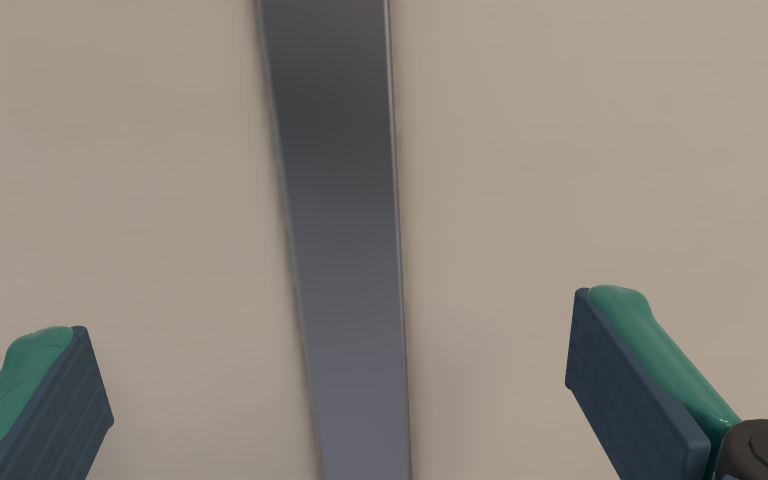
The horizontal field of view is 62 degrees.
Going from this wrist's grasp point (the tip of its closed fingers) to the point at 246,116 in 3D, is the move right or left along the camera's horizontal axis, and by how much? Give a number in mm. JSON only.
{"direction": "left", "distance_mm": 25}

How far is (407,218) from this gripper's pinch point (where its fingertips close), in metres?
0.054

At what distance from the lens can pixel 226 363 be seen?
0.633 feet

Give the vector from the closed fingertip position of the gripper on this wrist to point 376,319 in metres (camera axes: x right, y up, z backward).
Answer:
(0.007, 0.001, -0.050)

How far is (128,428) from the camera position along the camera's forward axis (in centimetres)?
20.1

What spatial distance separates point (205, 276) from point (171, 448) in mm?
65

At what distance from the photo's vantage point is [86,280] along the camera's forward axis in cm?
17.7

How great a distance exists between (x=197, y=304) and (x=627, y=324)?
11.7 cm

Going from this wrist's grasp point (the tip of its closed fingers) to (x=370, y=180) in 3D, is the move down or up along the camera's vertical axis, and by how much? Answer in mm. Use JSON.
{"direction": "up", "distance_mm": 39}

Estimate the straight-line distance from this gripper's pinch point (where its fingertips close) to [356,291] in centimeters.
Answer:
4.6

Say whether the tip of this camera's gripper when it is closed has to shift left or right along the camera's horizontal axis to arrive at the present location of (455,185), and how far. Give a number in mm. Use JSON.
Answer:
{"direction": "right", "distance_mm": 28}

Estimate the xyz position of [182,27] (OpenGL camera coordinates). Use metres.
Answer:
(-0.047, 0.049, -0.149)

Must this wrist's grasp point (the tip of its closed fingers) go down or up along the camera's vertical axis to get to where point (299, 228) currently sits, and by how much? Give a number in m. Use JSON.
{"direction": "up", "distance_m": 0.026}

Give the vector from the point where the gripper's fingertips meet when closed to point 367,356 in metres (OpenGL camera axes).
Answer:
(0.004, -0.011, -0.056)

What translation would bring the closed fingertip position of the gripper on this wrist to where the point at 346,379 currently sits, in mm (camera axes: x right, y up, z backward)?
(-2, -18, -59)

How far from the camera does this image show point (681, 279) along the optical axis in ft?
0.632

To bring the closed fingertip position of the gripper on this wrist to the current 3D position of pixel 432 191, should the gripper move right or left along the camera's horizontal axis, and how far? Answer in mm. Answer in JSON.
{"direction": "right", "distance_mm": 22}

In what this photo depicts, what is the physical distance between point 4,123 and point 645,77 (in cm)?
15.9

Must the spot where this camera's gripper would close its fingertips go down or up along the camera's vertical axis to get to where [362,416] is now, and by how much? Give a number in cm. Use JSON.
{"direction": "down", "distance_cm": 3.1}

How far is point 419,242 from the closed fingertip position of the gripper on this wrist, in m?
0.054
